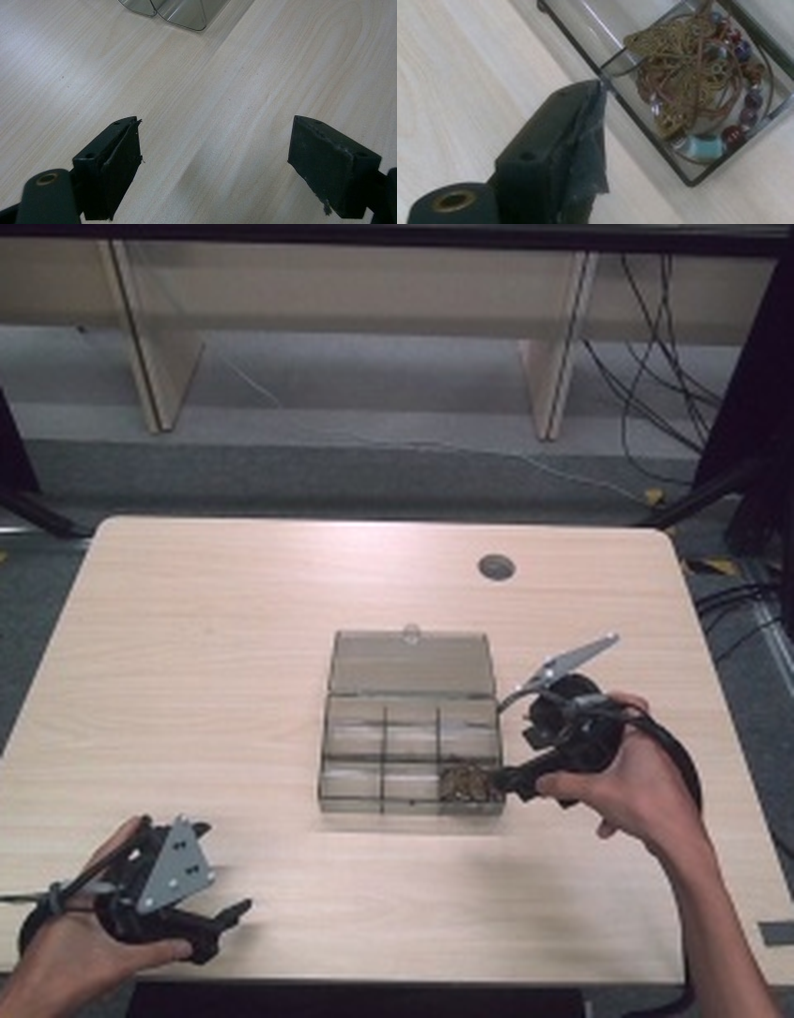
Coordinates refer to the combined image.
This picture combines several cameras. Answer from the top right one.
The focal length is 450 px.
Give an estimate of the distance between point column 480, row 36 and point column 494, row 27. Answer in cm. 0.8 cm
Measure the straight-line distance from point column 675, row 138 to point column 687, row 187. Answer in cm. 3.3 cm
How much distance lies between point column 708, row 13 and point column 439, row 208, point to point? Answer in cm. 14.8 cm
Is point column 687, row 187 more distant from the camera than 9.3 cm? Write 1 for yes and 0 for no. 1
